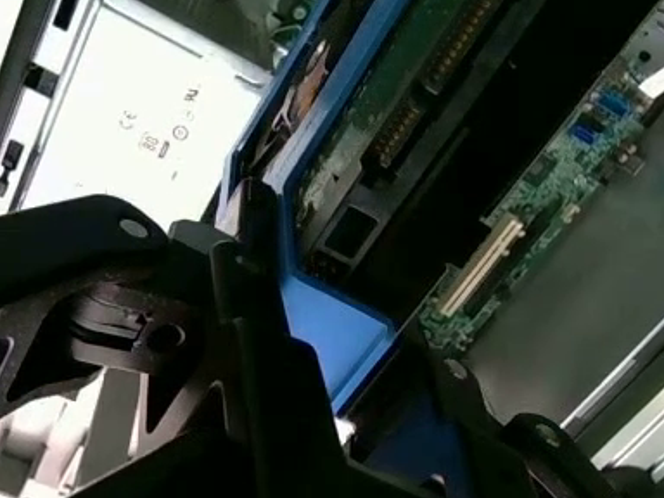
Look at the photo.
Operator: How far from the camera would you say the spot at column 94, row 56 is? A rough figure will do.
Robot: 28 centimeters
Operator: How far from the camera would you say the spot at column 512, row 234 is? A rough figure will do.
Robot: 49 centimeters
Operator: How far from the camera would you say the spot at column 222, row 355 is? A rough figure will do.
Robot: 9 centimeters
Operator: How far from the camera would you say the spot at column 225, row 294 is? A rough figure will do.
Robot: 11 centimeters
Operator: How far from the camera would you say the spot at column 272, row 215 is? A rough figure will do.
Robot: 15 centimeters
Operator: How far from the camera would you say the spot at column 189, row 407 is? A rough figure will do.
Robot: 10 centimeters
